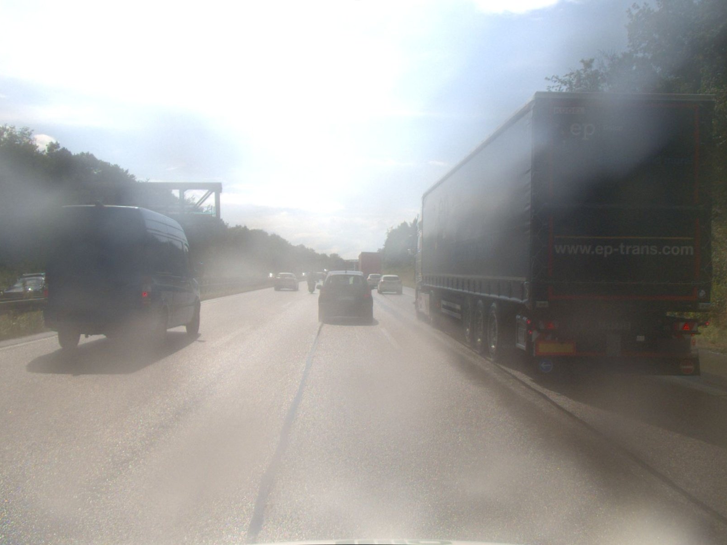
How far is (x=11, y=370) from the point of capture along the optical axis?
11.3 m

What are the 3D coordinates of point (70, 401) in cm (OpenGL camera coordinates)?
(-349, -147, -871)

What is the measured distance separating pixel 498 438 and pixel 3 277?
7469 centimetres

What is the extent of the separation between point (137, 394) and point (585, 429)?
545cm

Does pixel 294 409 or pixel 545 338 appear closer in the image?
pixel 294 409

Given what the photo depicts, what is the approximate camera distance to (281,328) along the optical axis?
20867mm

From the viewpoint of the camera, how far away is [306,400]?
921 cm

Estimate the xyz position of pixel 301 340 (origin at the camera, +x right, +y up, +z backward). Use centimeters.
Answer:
(-146, -151, -1703)

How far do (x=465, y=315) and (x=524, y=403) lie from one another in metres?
7.41

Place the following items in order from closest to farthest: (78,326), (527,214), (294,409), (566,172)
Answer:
(294,409)
(566,172)
(527,214)
(78,326)

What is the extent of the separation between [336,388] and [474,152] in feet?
23.2

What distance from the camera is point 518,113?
455 inches

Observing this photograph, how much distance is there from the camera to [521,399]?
9947mm

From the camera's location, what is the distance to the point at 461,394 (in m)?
9.81

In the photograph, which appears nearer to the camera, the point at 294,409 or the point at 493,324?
the point at 294,409

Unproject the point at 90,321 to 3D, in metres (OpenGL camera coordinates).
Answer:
(-4.64, -0.80, -12.44)

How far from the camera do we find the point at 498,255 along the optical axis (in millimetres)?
12689

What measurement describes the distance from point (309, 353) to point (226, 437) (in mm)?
7356

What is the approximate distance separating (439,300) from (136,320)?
9.94 meters

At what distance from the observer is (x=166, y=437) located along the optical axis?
6.93m

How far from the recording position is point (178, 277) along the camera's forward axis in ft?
51.6

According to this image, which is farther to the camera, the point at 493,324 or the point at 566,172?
the point at 493,324

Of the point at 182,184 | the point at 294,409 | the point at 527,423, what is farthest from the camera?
the point at 182,184
